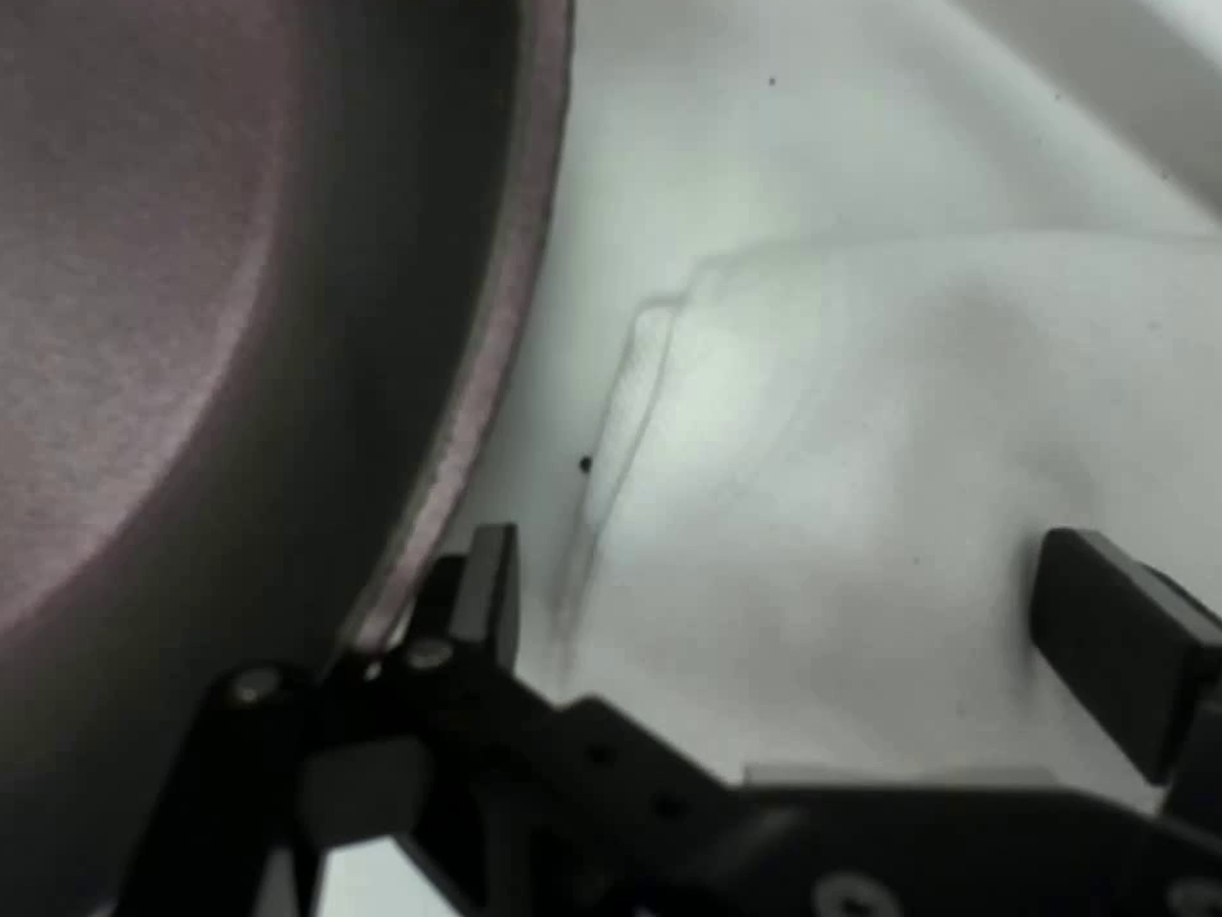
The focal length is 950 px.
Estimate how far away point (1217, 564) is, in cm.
16.8
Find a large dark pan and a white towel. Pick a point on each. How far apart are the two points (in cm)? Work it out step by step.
Large dark pan: pixel (182, 194), depth ≈ 16.2 cm
White towel: pixel (907, 401), depth ≈ 17.0 cm
Offset across the image ≈ 13.1 cm
Depth offset = 17.0 - 16.2 = 0.8 cm
Total distance = √(offset across the image² + depth offset²) = √(13.1² + 0.8²) = 13.1 cm
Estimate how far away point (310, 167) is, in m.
0.162
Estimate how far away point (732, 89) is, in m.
0.171
